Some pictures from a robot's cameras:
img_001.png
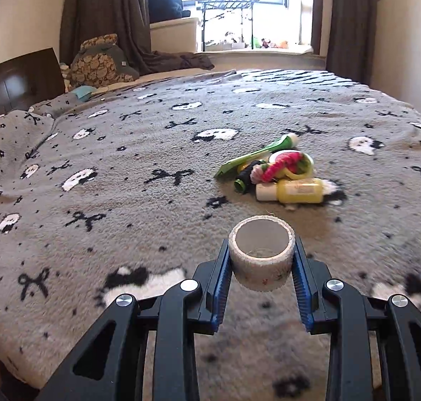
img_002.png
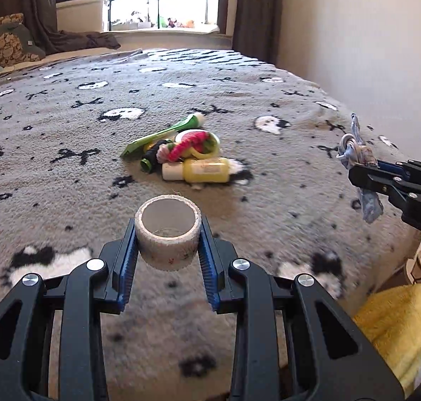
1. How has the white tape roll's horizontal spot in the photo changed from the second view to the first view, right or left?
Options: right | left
right
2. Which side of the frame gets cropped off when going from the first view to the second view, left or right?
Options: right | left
left
